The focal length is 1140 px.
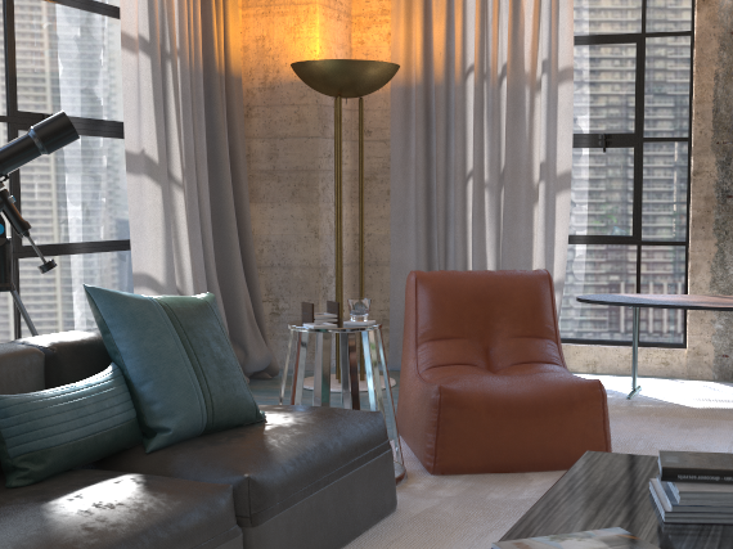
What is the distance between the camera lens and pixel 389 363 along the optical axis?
23.6 ft

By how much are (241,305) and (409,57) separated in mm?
1936

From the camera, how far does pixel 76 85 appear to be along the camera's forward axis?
584cm

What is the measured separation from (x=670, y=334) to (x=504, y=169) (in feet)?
4.72

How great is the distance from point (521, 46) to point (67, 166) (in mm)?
2765

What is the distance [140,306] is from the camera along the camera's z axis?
3354mm

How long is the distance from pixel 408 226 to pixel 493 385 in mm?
2834

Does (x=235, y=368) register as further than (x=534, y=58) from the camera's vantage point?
No

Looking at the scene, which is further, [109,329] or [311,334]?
[311,334]

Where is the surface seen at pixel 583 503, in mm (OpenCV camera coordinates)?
(547, 578, 2833)

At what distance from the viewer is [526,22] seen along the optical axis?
22.5ft

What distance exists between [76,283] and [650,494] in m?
3.71

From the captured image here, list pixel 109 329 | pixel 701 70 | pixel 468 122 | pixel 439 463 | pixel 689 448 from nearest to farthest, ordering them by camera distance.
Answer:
pixel 109 329, pixel 439 463, pixel 689 448, pixel 701 70, pixel 468 122

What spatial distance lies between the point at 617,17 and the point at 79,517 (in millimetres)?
5277

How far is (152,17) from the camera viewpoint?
6025 mm

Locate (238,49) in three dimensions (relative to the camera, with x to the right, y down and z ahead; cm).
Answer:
(-75, -132, 684)

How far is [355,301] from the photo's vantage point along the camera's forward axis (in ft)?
14.0

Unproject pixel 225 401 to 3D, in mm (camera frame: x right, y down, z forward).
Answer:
(-414, 377, 3392)

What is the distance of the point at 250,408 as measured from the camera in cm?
348

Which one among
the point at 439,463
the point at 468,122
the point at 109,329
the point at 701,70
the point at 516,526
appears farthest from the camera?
the point at 468,122

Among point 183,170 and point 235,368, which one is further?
point 183,170

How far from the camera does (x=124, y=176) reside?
6222 mm

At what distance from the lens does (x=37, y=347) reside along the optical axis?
3.24 metres
